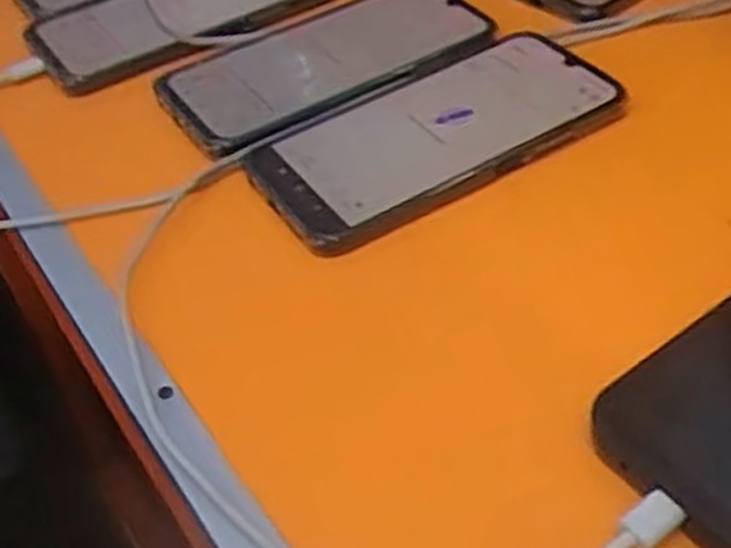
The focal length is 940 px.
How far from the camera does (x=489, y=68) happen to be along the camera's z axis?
0.458 metres

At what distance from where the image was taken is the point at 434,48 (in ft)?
1.535

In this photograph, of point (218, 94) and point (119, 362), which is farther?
point (218, 94)

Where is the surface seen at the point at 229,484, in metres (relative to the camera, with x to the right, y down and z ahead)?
(-0.044, 0.068, 0.309)

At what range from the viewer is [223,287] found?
428 mm

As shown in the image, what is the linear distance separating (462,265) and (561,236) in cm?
5.0

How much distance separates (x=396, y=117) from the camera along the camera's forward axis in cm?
42.6

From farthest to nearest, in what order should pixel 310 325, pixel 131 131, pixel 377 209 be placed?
pixel 131 131
pixel 310 325
pixel 377 209

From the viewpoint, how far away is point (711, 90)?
0.472m

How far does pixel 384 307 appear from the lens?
423 mm

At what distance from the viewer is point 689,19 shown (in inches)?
19.36

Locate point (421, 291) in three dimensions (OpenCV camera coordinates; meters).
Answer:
(0.025, 0.008, 0.418)

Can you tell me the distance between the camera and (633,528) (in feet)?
0.915

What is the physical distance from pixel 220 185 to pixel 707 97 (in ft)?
0.812

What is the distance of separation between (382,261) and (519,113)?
0.316 ft

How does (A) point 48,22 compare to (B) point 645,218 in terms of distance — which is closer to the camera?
(B) point 645,218

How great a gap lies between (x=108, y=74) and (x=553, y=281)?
0.823 ft

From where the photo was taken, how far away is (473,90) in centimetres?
44.5

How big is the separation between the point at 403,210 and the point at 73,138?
8.72 inches

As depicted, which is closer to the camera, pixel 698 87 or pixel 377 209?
pixel 377 209

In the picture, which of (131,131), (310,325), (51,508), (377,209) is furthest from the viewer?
(51,508)

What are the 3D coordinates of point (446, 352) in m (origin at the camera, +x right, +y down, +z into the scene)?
(0.037, 0.036, 0.434)

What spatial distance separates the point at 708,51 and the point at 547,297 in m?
0.166
